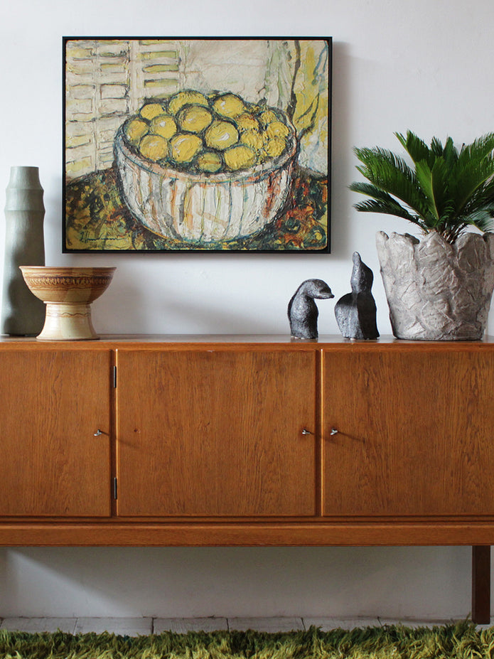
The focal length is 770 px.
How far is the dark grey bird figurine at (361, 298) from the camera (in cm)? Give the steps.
Edges: (354, 252), (363, 339)
Physical span ≈ 26.0 cm
Apparent span = √((363 − 354)² + (339 − 252)²) = 87 px
Depth = focal length × physical span / apparent span = 770 × 26.0 / 87 = 230.1 cm
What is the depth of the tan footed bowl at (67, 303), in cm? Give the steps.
Edges: (19, 268), (115, 268)
Physical span ≈ 28.2 cm
Apparent span = 115 − 19 = 96 px
Depth = focal length × physical span / apparent span = 770 × 28.2 / 96 = 226.2 cm
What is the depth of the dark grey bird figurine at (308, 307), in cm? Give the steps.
Edges: (319, 279), (295, 337)
Physical span ≈ 18.7 cm
Apparent span = √((319 − 295)² + (337 − 279)²) = 63 px
Depth = focal length × physical span / apparent span = 770 × 18.7 / 63 = 228.6 cm
